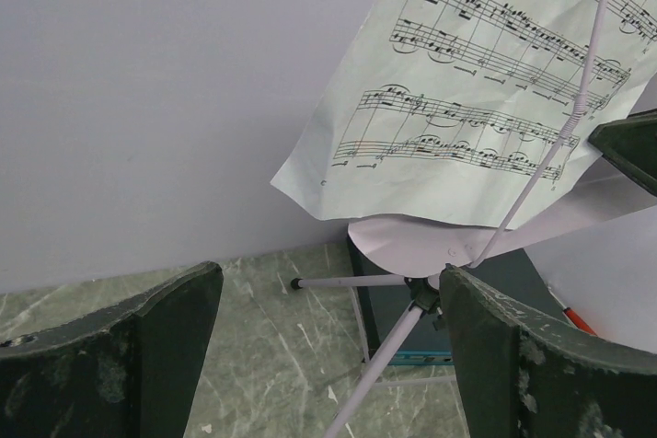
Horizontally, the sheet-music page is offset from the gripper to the right.
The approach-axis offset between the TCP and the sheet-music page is 2.6 in.
